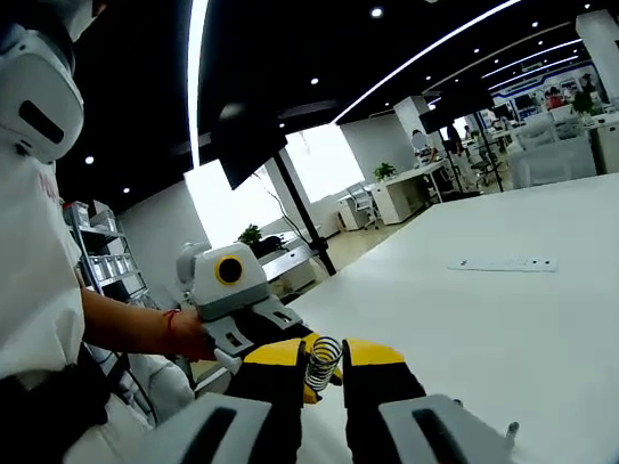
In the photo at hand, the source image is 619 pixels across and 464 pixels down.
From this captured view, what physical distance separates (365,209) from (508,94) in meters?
5.480

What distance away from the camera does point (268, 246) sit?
2353 millimetres

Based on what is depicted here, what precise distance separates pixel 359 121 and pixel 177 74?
4823mm

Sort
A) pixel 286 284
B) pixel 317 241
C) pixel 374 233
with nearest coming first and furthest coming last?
pixel 317 241 < pixel 286 284 < pixel 374 233

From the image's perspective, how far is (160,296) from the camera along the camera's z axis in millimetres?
2887

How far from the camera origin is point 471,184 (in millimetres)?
3403

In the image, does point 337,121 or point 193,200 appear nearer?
point 193,200

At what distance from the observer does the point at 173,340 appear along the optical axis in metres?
0.243

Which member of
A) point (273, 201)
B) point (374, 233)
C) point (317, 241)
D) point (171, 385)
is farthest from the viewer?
point (273, 201)

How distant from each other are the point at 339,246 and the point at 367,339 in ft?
12.985

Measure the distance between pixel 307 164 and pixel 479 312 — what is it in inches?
202.91

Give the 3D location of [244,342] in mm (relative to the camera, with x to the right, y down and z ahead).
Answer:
(-53, 88, 175)

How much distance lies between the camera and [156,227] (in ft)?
12.961

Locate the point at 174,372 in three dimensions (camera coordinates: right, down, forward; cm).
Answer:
(-55.8, 56.9, 74.9)

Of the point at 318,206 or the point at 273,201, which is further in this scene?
the point at 318,206

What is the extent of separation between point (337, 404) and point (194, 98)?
105.32 inches

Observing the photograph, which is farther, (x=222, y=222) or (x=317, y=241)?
(x=222, y=222)

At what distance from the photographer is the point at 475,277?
436mm

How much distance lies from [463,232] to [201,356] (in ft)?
2.598

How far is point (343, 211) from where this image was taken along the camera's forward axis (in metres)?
5.078

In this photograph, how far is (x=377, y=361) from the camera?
82 millimetres

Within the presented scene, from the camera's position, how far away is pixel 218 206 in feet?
14.378

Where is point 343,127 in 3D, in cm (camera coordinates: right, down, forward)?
(83.0, -262.8, 559.5)
